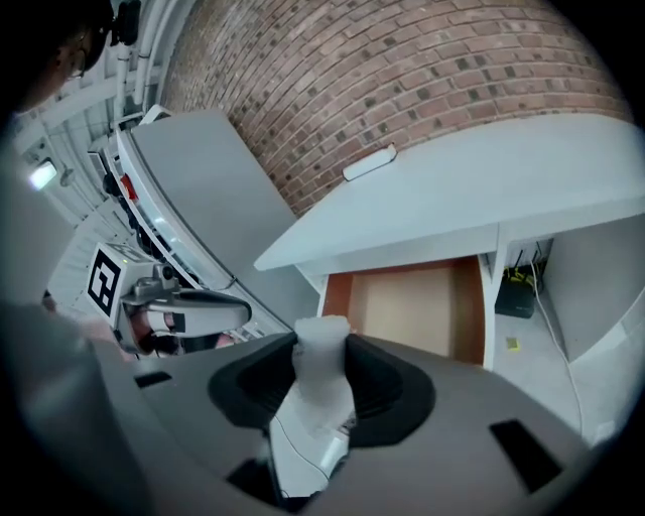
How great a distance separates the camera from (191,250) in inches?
17.15

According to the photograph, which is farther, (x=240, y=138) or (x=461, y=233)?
(x=240, y=138)

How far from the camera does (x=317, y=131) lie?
55.0 centimetres

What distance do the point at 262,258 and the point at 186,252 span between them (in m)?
0.466

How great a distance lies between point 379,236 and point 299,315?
0.735m

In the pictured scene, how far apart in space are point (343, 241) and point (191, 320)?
0.558ft

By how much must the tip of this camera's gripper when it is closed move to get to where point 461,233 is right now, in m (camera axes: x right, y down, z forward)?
(0.142, -0.077, 0.013)

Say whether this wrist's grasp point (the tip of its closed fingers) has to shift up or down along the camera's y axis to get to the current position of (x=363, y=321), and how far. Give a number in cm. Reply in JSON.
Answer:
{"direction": "down", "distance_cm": 9.6}

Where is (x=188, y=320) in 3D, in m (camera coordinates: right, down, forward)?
(-0.129, 0.060, 0.108)

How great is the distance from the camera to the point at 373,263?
0.685 feet

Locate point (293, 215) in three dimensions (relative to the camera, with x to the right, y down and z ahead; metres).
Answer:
(-0.180, -0.246, 0.845)

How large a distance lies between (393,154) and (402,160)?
0.060 meters

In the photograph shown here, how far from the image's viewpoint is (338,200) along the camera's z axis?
1.059 feet

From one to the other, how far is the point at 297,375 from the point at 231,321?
8.9 cm

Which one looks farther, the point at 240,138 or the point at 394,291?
the point at 240,138

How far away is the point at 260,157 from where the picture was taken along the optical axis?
74.6 cm

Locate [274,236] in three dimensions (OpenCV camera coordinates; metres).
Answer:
(-0.251, -0.107, 0.730)

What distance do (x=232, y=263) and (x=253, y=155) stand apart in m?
0.663

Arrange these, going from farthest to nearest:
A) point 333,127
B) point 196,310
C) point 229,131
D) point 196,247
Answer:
point 229,131 → point 333,127 → point 196,247 → point 196,310

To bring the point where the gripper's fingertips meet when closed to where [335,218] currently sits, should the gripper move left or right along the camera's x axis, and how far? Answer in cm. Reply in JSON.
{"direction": "right", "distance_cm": 2.3}

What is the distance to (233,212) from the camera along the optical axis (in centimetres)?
58.1

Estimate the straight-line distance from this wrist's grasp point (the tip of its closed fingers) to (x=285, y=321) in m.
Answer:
0.662

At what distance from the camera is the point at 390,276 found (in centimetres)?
33.7

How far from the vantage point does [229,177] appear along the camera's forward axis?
57.6cm

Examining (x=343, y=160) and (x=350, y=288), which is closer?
(x=350, y=288)

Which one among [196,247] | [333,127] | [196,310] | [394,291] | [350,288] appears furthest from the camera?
[333,127]

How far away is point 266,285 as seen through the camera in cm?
64.9
